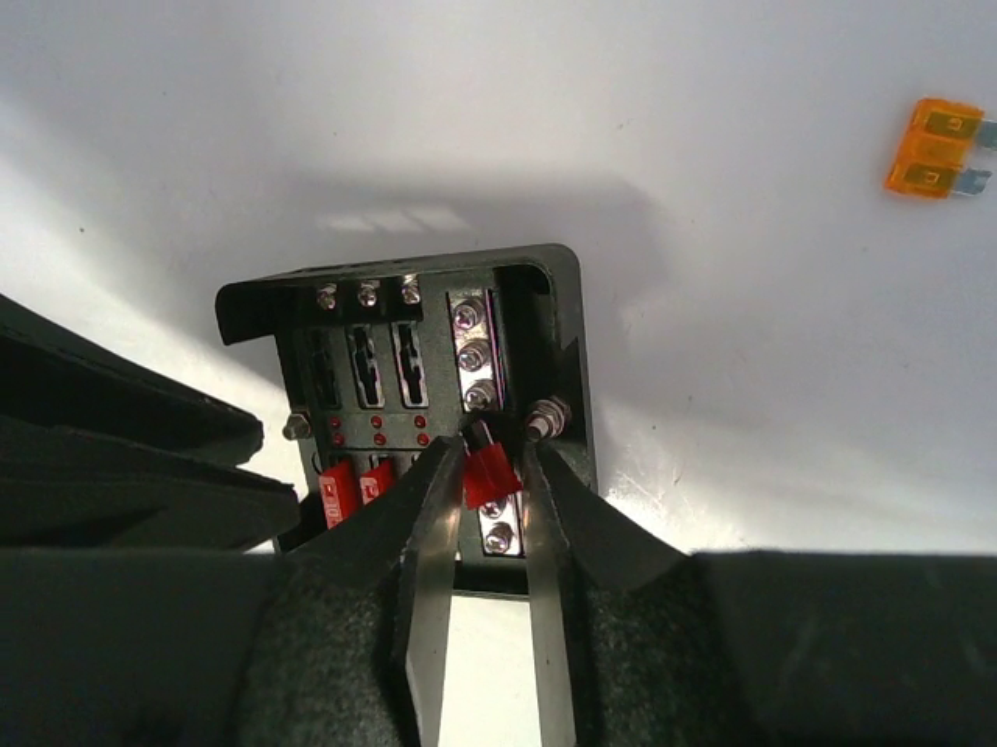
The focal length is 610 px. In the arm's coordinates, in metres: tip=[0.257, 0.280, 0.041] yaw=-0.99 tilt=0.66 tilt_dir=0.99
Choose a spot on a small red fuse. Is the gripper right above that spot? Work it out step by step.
Small red fuse: at (337, 483)
Where the gripper would land: (485, 444)
Error right in the picture ≈ -0.041 m
Error up in the picture ≈ -0.015 m
Picture right, in the arm's axes = (cos(yaw), sin(yaw)) = (cos(-0.99), sin(-0.99)) = (0.549, -0.836)
Picture up, in the arm's axes = (-sin(yaw), cos(yaw)) = (0.836, 0.549)
Move = error right * picture right + error up * picture up = -0.041 * (0.549, -0.836) + (-0.015) * (0.836, 0.549) = (-0.035, 0.026) m
Goal = tip + move = (0.257, 0.280) + (-0.035, 0.026) = (0.222, 0.306) m
Length of the move = sqrt((-0.035)^2 + 0.026^2) = 0.044 m
Lined up (within 0.02 m)? 0.044 >= 0.02, so no
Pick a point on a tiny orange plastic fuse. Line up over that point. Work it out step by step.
Tiny orange plastic fuse: at (943, 128)
Where the gripper would land: (485, 444)
Error right in the picture ≈ 0.093 m
Error up in the picture ≈ 0.073 m
Picture right, in the arm's axes = (cos(yaw), sin(yaw)) = (cos(-0.99), sin(-0.99)) = (0.549, -0.836)
Picture up, in the arm's axes = (-sin(yaw), cos(yaw)) = (0.836, 0.549)
Move = error right * picture right + error up * picture up = 0.093 * (0.549, -0.836) + 0.073 * (0.836, 0.549) = (0.112, -0.038) m
Goal = tip + move = (0.257, 0.280) + (0.112, -0.038) = (0.369, 0.242) m
Length of the move = sqrt(0.112^2 + (-0.038)^2) = 0.118 m
Lined up to begin with (within 0.02 m)? 0.118 >= 0.02, so no
